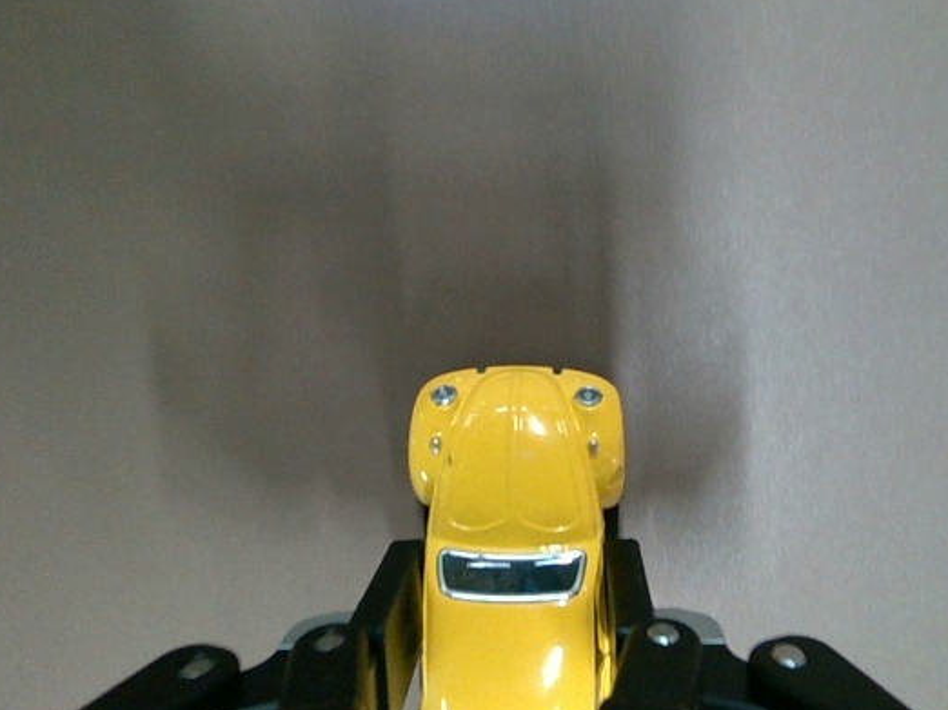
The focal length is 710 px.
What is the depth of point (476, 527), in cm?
13.2
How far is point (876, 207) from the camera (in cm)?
15.5
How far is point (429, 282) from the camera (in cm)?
16.0
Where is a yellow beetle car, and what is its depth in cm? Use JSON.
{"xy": [514, 445], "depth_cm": 13.6}
